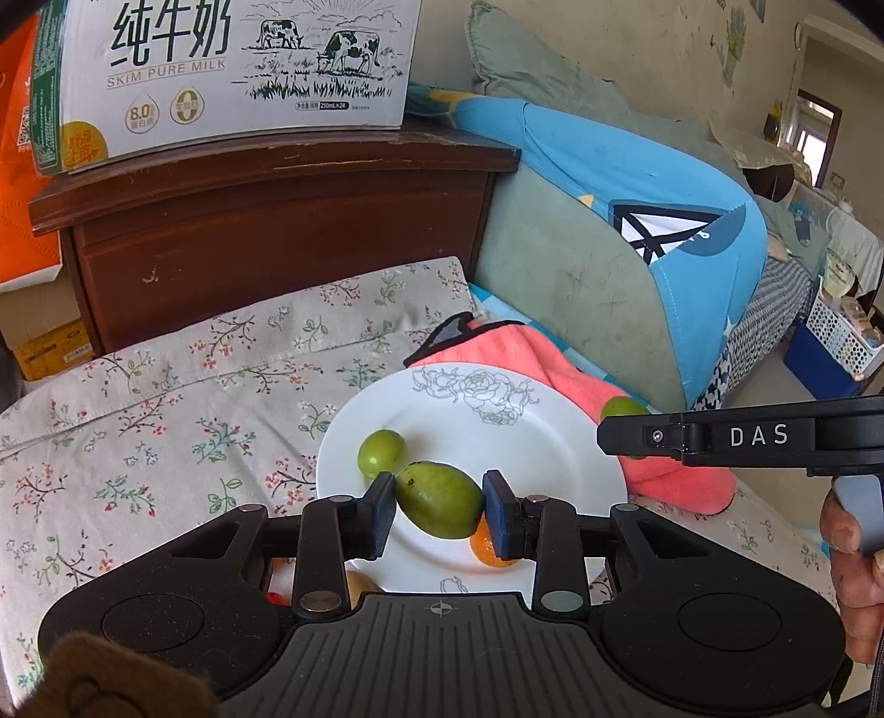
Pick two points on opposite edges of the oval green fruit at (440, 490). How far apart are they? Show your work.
True span ~ 2.6 cm
Opposite edges: (426, 532), (449, 465)
Span in pixels = sqrt((449 - 426)**2 + (532 - 465)**2) = 71 px
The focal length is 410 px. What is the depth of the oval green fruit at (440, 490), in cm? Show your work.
Depth = focal length * true span / span in pixels = 410 * 2.6 / 71 = 15.0 cm
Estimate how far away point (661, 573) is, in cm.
6.1
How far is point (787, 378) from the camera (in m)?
1.203
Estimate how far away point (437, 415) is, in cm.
30.2
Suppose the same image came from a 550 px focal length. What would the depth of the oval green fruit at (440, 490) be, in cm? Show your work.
Depth = focal length * true span / span in pixels = 550 * 2.6 / 71 = 20.1 cm
